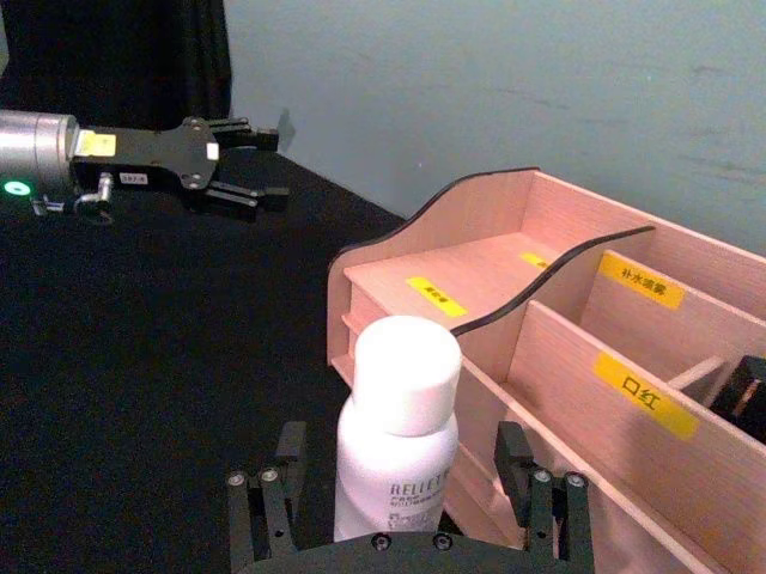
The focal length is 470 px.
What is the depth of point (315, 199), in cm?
67.5
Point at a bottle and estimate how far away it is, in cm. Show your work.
Location: (397, 425)
Edges: (338, 427), (456, 432)
Span in the image = sqrt((456 - 338)**2 + (432 - 427)**2) = 118 px
Real span ~ 4.1 cm
Depth = focal length * real span / span in the image = 470 * 4.1 / 118 = 16.3 cm
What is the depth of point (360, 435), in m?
0.158
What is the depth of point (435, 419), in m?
0.153
